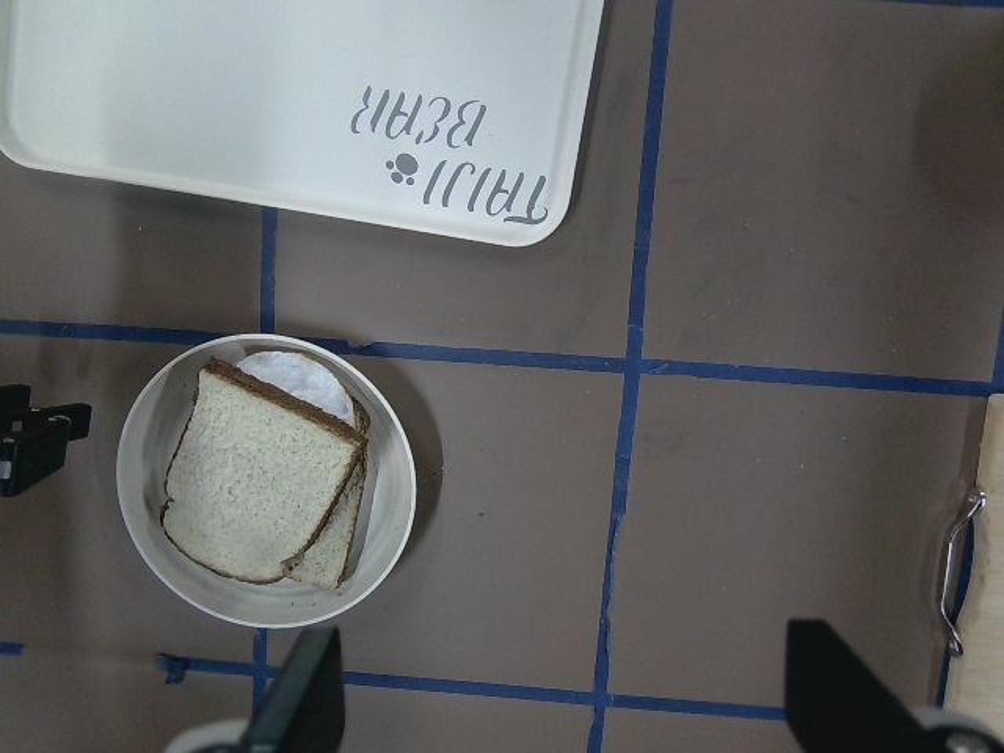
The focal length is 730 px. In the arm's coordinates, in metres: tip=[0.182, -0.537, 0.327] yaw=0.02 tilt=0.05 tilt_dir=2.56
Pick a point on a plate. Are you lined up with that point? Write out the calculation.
Plate: at (162, 408)
Where the gripper would land: (546, 422)
Offset right in the picture ≈ -0.256 m
Offset up in the picture ≈ 0.015 m
Picture right, in the arm's axes = (cos(yaw), sin(yaw)) = (cos(0.02), sin(0.02)) = (1.000, 0.020)
Picture up, in the arm's axes = (-sin(yaw), cos(yaw)) = (-0.020, 1.000)
Move = offset right * picture right + offset up * picture up = -0.256 * (1.000, 0.020) + 0.015 * (-0.020, 1.000) = (-0.256, 0.010) m
Target = tip + move = (0.182, -0.537) + (-0.256, 0.010) = (-0.074, -0.527) m
Distance to move = sqrt((-0.256)^2 + 0.010^2) = 0.256 m
Lined up (within 0.02 m)? 0.256 >= 0.02, so no
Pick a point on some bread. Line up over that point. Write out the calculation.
Bread: at (262, 463)
Where the gripper would land: (546, 422)
Offset right in the picture ≈ -0.179 m
Offset up in the picture ≈ -0.017 m
Picture right, in the arm's axes = (cos(yaw), sin(yaw)) = (cos(0.02), sin(0.02)) = (1.000, 0.020)
Picture up, in the arm's axes = (-sin(yaw), cos(yaw)) = (-0.020, 1.000)
Move = offset right * picture right + offset up * picture up = -0.179 * (1.000, 0.020) + (-0.017) * (-0.020, 1.000) = (-0.179, -0.021) m
Target = tip + move = (0.182, -0.537) + (-0.179, -0.021) = (0.003, -0.558) m
Distance to move = sqrt((-0.179)^2 + (-0.021)^2) = 0.180 m
Already lined up (within 0.02 m)? 0.180 >= 0.02, so no
